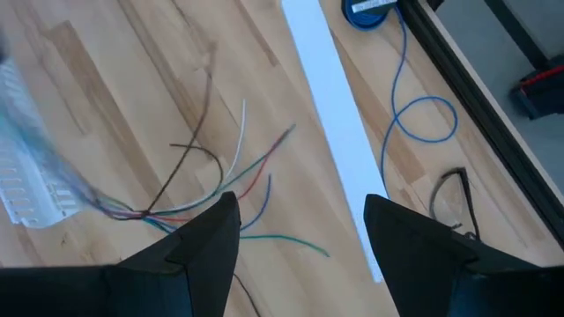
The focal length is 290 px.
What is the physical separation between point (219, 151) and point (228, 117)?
0.154ft

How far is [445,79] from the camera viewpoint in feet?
1.289

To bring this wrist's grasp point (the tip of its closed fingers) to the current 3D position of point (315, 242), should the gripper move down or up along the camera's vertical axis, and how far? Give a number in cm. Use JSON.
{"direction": "down", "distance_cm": 8.9}

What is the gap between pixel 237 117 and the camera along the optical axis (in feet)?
1.265

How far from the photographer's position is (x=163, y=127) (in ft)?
1.257

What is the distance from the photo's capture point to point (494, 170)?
0.382 meters

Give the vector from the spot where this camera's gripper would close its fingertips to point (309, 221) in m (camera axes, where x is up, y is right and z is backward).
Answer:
(-0.062, 0.028, -0.263)

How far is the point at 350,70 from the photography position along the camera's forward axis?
0.395 meters

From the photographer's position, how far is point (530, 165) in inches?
14.34

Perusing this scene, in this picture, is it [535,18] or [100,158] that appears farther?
[535,18]

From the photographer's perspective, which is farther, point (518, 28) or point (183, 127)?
point (518, 28)

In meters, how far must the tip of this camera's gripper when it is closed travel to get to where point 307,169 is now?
0.271

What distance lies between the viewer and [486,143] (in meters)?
0.386

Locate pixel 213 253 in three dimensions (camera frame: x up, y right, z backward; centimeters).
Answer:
(-2.4, -1.7, -7.2)

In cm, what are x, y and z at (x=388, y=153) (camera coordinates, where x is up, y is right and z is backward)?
(0.8, 14.5, -38.3)

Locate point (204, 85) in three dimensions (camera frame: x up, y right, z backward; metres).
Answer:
(0.101, -0.104, -0.390)

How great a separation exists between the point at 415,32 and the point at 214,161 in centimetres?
33.2

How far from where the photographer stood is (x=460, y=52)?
39.8 centimetres

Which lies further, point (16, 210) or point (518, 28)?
point (518, 28)

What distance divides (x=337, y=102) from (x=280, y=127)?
0.085m

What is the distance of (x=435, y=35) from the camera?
38.3 centimetres

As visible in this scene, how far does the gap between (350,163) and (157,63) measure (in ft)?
0.974

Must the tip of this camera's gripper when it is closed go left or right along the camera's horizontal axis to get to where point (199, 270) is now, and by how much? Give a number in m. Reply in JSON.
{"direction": "left", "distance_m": 0.028}

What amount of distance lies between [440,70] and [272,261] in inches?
13.59

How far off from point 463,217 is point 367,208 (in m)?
0.347
